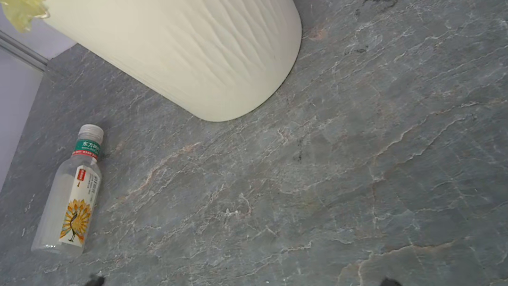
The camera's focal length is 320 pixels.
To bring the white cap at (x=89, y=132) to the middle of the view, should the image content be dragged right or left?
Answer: right
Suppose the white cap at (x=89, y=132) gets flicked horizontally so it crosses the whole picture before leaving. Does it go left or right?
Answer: right
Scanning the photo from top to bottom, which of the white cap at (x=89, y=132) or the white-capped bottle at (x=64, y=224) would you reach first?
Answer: the white cap
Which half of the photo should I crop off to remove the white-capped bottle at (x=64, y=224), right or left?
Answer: left
